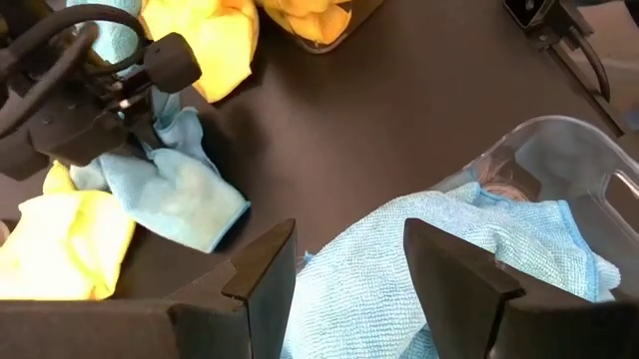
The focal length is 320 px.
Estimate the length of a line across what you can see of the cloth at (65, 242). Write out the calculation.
True size ≈ 12.1 cm
Endpoints: (16, 226), (121, 260)
Size in the image = √((121 − 16)² + (260 − 226)²) = 110 px
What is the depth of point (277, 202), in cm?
31.8
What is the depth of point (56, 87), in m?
0.22
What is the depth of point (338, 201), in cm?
30.5
